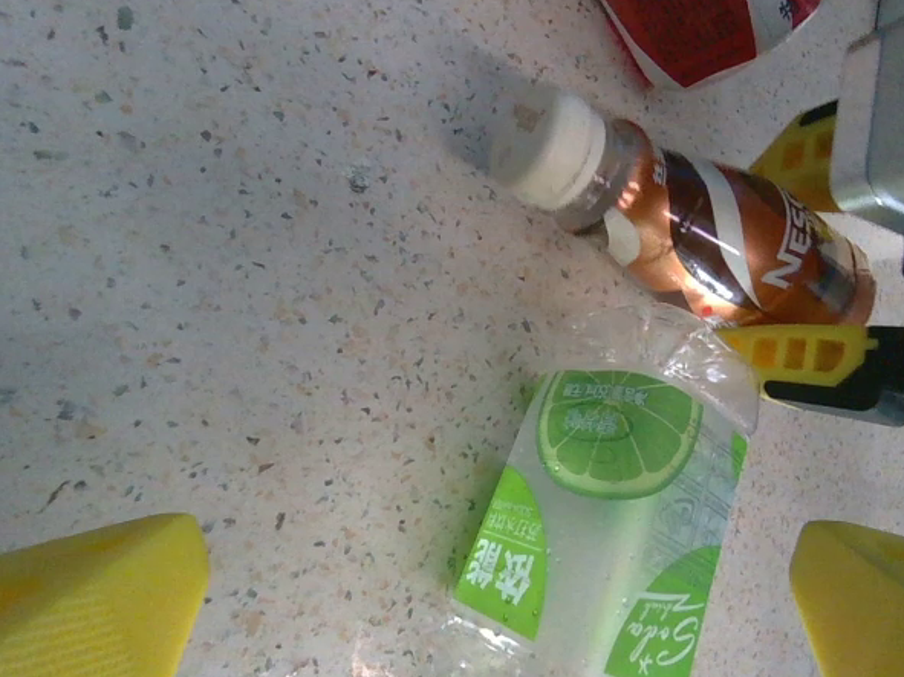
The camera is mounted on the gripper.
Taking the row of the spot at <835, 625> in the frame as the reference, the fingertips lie above it.
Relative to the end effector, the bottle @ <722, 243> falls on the right.
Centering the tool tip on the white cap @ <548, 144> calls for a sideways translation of 0.5 inches right.
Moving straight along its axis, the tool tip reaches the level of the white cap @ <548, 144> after 3.6 inches.
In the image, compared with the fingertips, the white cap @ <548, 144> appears higher.
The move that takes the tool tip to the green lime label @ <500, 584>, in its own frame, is 0.0 inches right, 2.2 inches down and 1.5 inches forward.
